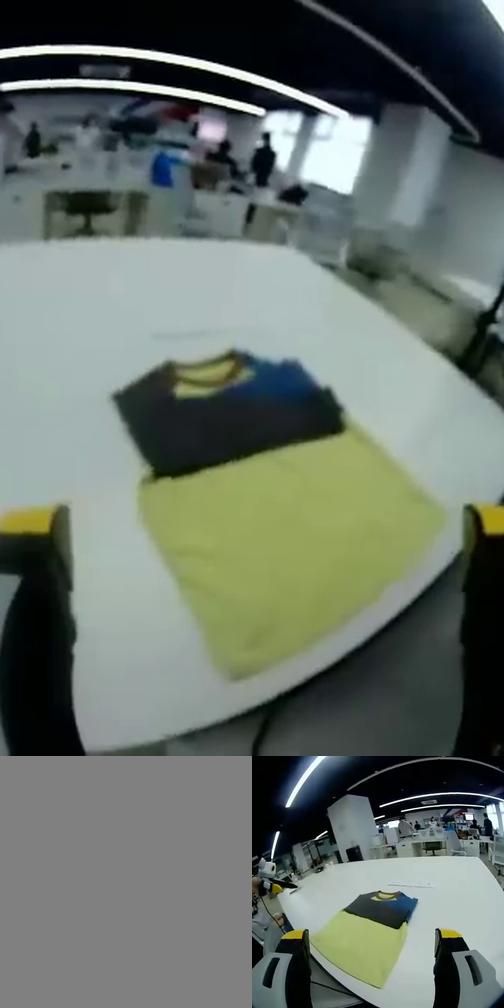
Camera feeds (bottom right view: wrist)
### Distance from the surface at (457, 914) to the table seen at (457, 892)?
roughly 0.16 m

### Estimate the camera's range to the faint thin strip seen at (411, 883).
About 0.64 m.

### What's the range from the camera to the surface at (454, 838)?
The surface at (454, 838) sits about 1.66 m away.

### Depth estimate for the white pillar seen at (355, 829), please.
It's about 2.87 m away.

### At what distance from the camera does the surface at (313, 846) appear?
About 5.11 m from the camera.

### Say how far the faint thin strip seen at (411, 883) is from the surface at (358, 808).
The distance is about 3.26 m.

